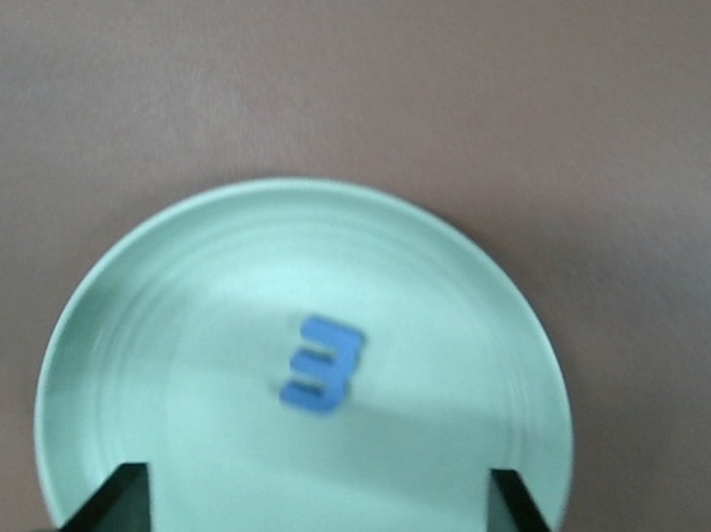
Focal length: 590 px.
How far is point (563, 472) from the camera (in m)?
0.212
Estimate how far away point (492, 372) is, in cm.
22.4
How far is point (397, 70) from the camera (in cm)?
21.9
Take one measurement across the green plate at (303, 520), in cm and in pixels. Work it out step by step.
True size ≈ 19.5 cm
Edge pixels: (37, 405), (568, 405)
Size in the image = 568 - 37 = 531 px
